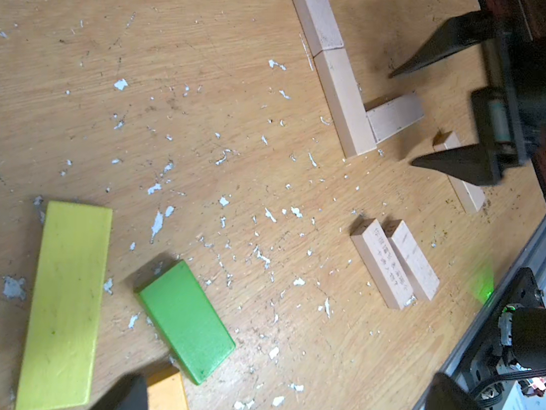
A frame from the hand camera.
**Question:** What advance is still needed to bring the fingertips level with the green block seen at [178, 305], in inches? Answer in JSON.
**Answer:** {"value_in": 3.2}

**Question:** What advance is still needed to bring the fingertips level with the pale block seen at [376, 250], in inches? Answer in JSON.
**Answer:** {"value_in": 7.0}

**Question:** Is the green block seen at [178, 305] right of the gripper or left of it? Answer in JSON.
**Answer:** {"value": "left"}

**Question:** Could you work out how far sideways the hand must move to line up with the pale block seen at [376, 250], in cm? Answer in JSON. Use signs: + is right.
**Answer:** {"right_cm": 8.4}

